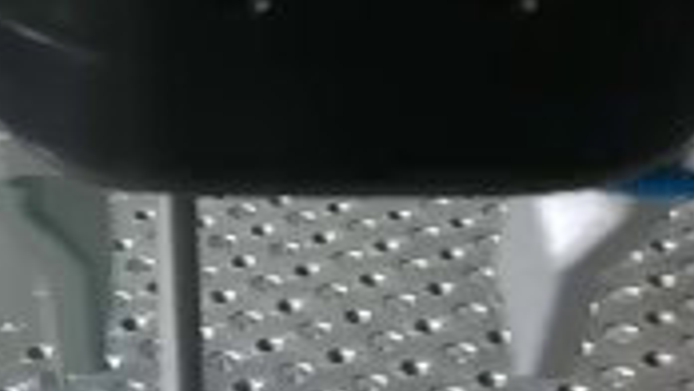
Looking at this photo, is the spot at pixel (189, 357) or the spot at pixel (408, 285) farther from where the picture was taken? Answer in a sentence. Between the spot at pixel (189, 357) and the spot at pixel (408, 285), the one lying at greater depth is the spot at pixel (408, 285).
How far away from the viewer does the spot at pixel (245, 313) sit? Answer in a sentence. The spot at pixel (245, 313) has a depth from the camera of 34.4 centimetres.
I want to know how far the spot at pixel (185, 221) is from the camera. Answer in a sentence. The picture puts the spot at pixel (185, 221) at a depth of 20.4 centimetres.
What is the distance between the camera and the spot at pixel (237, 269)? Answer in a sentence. From the viewpoint of this photo, the spot at pixel (237, 269) is 36.4 centimetres away.
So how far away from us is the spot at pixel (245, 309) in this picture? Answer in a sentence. The camera sees the spot at pixel (245, 309) at a depth of 34.6 centimetres.
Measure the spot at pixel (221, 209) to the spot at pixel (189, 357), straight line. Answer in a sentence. The spot at pixel (221, 209) and the spot at pixel (189, 357) are 17.9 centimetres apart.
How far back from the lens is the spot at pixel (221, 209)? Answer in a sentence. The depth of the spot at pixel (221, 209) is 39.5 centimetres.
